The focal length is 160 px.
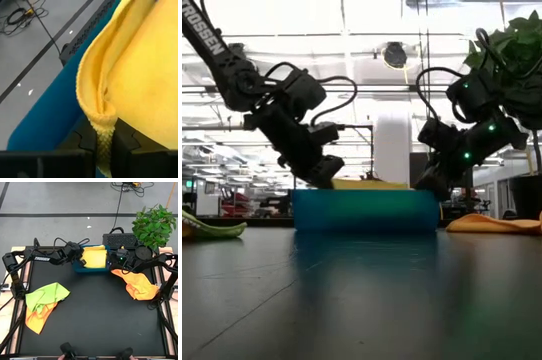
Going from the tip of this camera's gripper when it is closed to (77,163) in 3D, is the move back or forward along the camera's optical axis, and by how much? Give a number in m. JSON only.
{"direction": "back", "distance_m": 0.074}

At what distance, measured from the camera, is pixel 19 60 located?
62.09 inches

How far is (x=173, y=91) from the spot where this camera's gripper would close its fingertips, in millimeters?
70

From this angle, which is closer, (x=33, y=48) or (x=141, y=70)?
(x=141, y=70)

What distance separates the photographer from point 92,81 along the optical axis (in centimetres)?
10.7

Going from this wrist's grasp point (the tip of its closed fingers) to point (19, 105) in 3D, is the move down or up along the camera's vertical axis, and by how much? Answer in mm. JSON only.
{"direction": "down", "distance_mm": 118}

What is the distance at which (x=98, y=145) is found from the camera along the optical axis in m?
0.080

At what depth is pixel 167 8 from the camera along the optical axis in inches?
6.69

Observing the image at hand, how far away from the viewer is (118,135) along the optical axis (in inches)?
2.84

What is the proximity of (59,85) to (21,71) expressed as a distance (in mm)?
1479

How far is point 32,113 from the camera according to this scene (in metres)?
0.134

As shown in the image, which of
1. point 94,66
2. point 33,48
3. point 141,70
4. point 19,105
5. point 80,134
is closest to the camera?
point 80,134

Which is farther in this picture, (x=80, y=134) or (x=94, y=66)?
(x=94, y=66)

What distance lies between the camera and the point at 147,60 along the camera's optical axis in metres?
0.147

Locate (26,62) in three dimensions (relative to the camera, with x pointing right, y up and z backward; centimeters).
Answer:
(-59.7, 24.9, -152.4)

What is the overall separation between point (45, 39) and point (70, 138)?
5.570ft

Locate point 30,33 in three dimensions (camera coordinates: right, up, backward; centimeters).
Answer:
(-64.6, 61.3, -174.7)

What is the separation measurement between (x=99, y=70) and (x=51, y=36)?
164.2 cm

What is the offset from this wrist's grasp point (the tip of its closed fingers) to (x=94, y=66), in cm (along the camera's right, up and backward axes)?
(-0.4, 3.6, -0.4)

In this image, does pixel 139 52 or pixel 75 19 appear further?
pixel 75 19

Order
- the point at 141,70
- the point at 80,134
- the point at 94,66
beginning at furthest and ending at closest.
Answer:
the point at 141,70 > the point at 94,66 > the point at 80,134

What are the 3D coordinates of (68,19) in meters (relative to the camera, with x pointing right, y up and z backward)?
(-0.217, 0.735, -1.690)

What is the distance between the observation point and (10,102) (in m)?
1.352

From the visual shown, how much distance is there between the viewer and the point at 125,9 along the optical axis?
142 mm

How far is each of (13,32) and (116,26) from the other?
2025 millimetres

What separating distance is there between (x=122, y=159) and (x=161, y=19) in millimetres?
154
